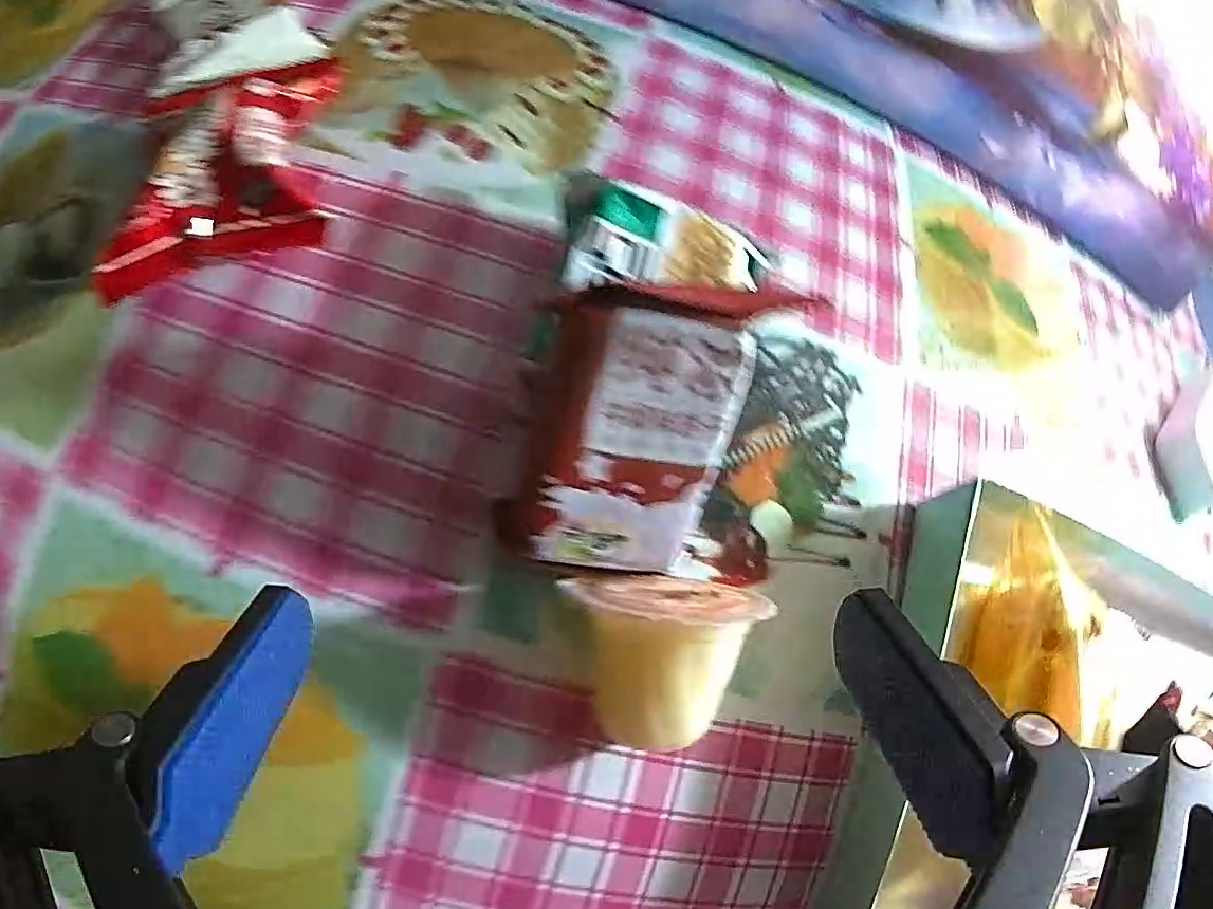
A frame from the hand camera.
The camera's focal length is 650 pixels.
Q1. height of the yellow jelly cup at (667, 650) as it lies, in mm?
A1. about 39 mm

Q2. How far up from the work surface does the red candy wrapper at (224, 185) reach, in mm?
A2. about 46 mm

